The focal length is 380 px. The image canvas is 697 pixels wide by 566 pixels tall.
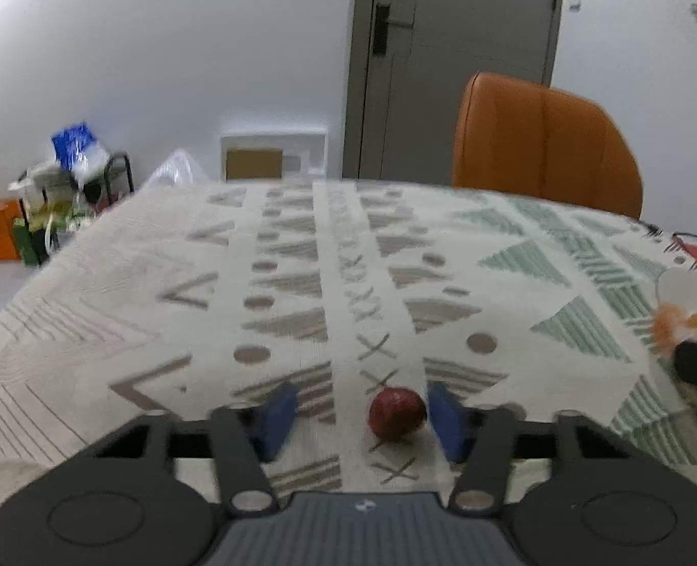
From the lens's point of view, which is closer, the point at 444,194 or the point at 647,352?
the point at 647,352

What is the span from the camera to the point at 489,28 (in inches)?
49.66

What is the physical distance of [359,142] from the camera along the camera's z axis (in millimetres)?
1546

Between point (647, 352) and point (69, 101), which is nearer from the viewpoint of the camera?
point (647, 352)

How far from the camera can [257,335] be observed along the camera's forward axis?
0.20m

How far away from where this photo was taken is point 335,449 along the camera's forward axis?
153 mm

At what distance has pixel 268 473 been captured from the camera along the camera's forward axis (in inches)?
5.58

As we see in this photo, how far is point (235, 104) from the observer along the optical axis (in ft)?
4.70

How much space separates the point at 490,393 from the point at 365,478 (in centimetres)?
8.0

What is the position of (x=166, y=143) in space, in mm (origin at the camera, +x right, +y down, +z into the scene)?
(-821, -633, 1493)

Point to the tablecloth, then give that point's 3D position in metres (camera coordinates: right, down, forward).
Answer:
[317,275], at (-0.021, -0.005, 0.259)

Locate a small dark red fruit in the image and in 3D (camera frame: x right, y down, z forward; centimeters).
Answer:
(397, 413), at (2.0, 5.5, 15.3)

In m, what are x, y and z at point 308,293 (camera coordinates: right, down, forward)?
(-0.026, 0.006, 0.242)

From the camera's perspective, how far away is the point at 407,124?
4.944ft

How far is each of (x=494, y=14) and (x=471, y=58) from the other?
247 mm

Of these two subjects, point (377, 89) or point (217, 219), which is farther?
point (377, 89)

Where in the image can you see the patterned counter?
(164, 275)

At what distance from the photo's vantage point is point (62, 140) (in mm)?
1227

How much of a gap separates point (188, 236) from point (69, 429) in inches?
7.93

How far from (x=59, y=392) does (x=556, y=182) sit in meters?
0.84
